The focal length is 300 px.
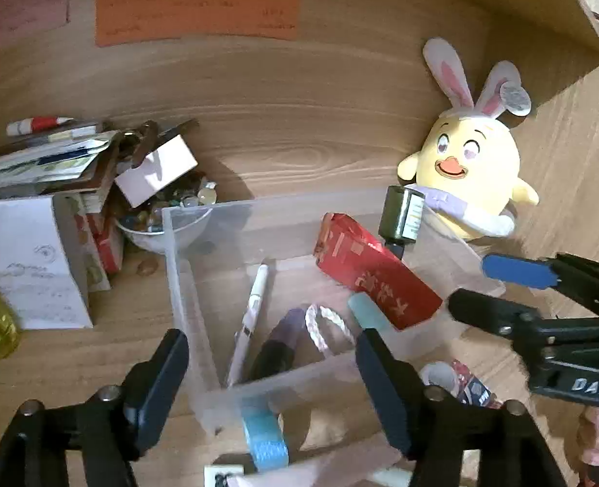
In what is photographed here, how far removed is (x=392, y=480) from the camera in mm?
145

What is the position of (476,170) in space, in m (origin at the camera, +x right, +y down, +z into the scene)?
(0.219, -0.091, 0.315)

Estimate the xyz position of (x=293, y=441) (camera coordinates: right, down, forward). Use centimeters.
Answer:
(-0.1, 13.6, 17.4)

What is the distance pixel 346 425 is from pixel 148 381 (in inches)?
6.59

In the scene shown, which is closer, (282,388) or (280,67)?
(282,388)

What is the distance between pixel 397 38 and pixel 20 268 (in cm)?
46.8

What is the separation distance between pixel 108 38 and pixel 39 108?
0.339 ft

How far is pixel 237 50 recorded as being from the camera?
10.19 inches

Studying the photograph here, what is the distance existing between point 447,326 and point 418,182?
0.817 feet

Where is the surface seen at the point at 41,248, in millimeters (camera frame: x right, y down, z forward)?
(-179, 1, 151)

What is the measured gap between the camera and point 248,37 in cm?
25.4

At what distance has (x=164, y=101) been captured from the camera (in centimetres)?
26.3

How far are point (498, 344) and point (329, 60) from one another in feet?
1.209

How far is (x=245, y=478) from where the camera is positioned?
0.133 metres

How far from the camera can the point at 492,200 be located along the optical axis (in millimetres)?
316

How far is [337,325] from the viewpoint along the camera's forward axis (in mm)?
254

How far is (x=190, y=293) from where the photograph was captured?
243 millimetres

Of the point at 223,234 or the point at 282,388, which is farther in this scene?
the point at 223,234

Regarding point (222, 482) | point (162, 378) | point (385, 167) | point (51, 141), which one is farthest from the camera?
point (385, 167)

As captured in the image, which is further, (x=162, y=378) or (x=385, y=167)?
(x=385, y=167)

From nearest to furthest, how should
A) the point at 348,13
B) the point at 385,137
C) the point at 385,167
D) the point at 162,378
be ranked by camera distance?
the point at 162,378, the point at 348,13, the point at 385,137, the point at 385,167

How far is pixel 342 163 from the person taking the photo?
0.401 meters

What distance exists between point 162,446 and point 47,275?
15.3 cm
